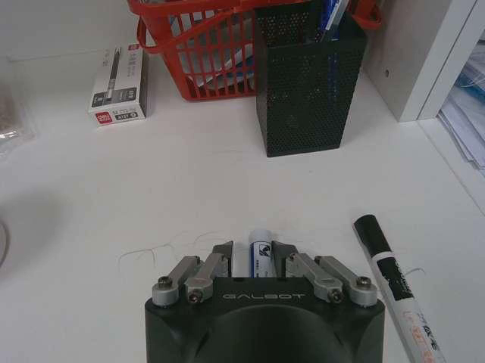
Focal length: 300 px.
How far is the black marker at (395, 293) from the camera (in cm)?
19.2
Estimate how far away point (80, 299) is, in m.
0.22
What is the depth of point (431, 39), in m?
0.24
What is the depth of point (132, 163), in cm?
29.6
